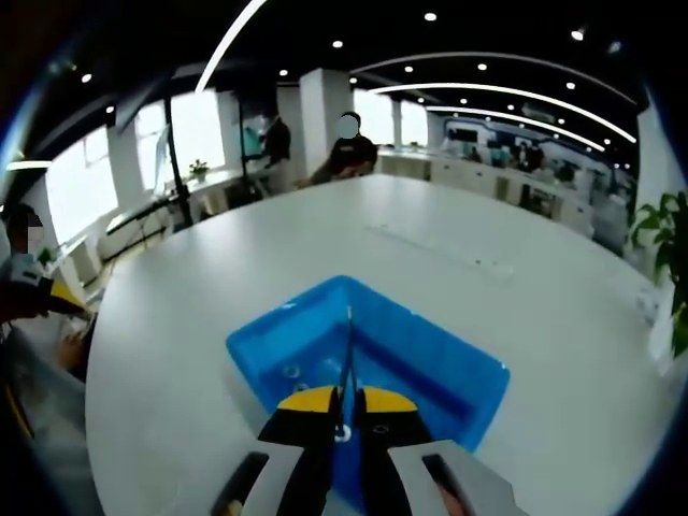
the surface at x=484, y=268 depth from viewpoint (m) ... 0.310
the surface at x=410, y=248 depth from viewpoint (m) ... 0.369
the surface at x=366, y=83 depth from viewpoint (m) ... 3.594
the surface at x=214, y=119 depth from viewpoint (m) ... 2.779
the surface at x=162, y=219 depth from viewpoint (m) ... 2.714
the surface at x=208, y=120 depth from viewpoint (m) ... 2.707
